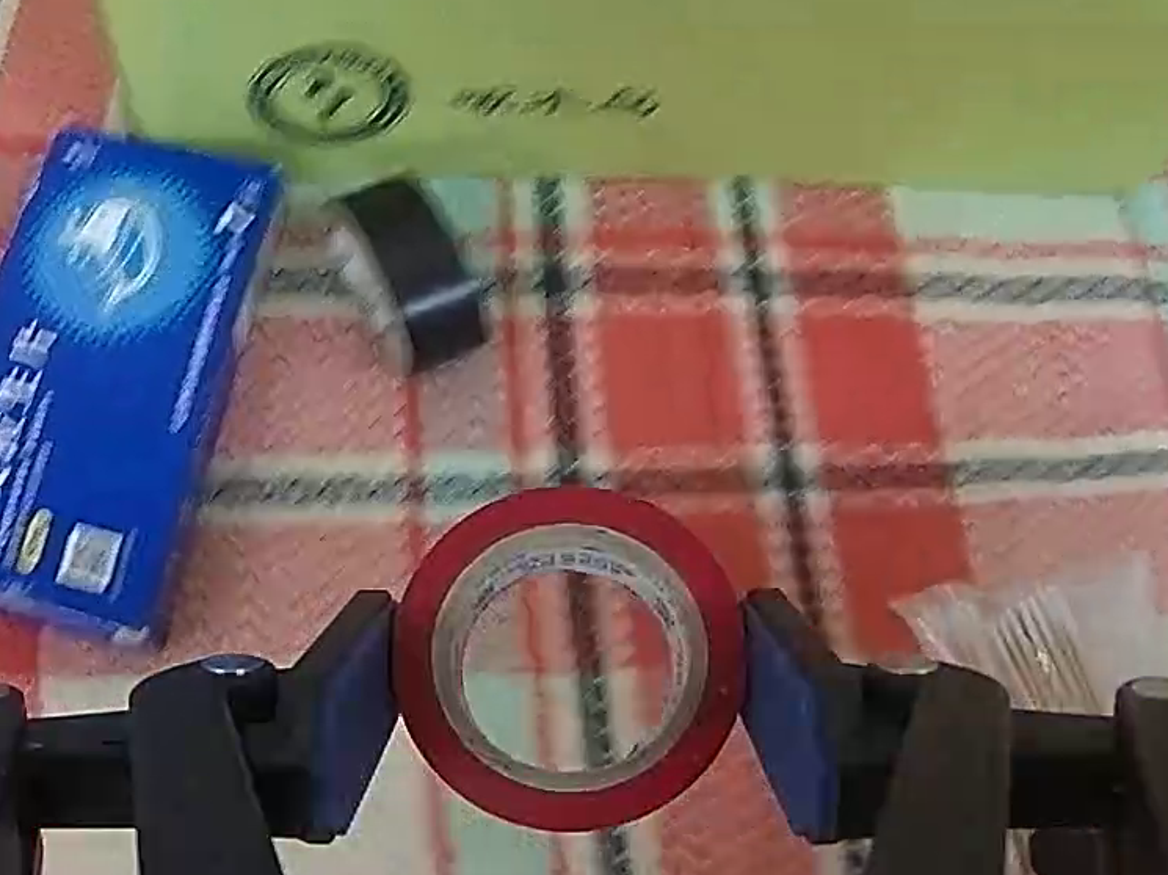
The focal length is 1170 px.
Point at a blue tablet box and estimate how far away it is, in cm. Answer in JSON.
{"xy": [58, 477], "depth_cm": 21.4}
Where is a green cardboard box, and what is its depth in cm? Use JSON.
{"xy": [408, 38], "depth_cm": 23.4}
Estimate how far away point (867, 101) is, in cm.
26.6
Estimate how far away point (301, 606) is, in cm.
22.9
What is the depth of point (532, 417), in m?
0.256
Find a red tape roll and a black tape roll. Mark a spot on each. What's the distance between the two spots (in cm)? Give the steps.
Red tape roll: pixel (599, 533), depth ≈ 14.4 cm
Black tape roll: pixel (399, 257), depth ≈ 23.7 cm
Gap across the image ≈ 5.6 cm
Depth gap = 23.7 - 14.4 = 9.3 cm
Total distance = √(gap across the image² + depth gap²) = √(5.6² + 9.3²) = 10.9 cm
